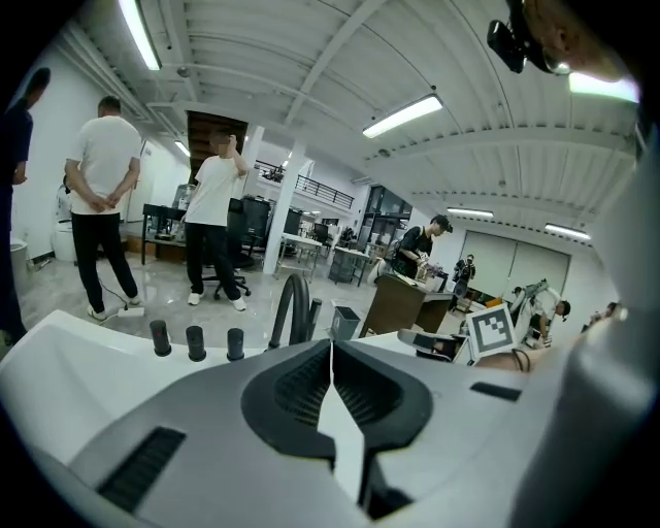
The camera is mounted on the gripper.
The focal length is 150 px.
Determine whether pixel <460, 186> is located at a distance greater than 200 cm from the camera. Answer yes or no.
yes
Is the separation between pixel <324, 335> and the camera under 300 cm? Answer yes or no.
yes
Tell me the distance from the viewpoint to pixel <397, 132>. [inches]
76.4 in
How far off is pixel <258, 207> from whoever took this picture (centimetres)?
272.0 cm
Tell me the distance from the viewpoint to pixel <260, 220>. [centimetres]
283.2 cm
